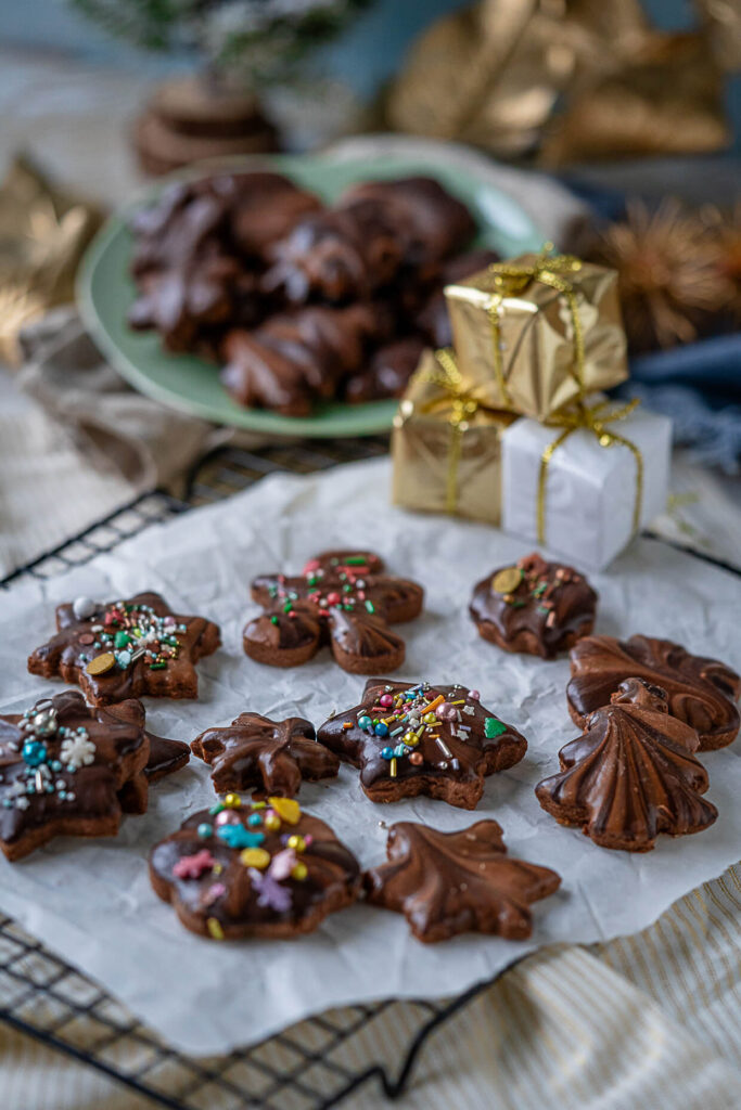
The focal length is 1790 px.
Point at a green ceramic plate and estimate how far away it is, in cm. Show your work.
Pixel: (201, 374)
Edges: (107, 358), (511, 201)
Span in pixels = √((511 - 107)² + (358 - 201)²) = 433 px
Physical span ≈ 20.3 cm
Depth = focal length × physical span / span in pixels = 1790 × 20.3 / 433 = 83.9 cm
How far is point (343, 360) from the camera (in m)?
0.787
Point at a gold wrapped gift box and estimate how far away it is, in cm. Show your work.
Pixel: (537, 333)
Edges: (455, 341), (621, 324)
Span in pixels = √((621 - 455)² + (341 - 324)²) = 167 px
Physical span ≈ 6.2 cm
Depth = focal length × physical span / span in pixels = 1790 × 6.2 / 167 = 66.5 cm
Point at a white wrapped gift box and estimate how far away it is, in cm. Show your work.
Pixel: (586, 483)
Edges: (503, 506), (667, 462)
Span in pixels = √((667 - 503)² + (506 - 462)²) = 170 px
Physical span ≈ 6.5 cm
Depth = focal length × physical span / span in pixels = 1790 × 6.5 / 170 = 68.4 cm
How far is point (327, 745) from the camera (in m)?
0.601
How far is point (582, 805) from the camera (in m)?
0.575
